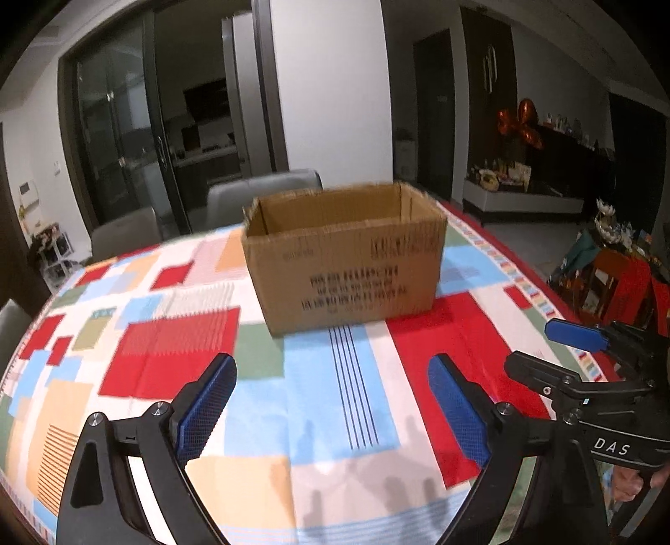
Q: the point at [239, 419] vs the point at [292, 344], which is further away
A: the point at [292, 344]
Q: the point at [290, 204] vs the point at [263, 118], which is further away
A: the point at [263, 118]
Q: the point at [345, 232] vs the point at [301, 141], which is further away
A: the point at [301, 141]
